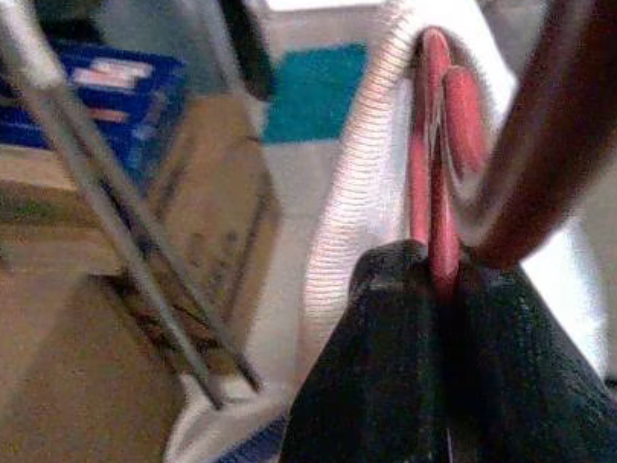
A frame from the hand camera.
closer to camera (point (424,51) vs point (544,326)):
Point (544,326)
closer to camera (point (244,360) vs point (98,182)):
Point (98,182)
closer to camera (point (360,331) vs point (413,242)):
Point (360,331)
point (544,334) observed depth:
0.07 meters
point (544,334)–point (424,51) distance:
0.06 meters
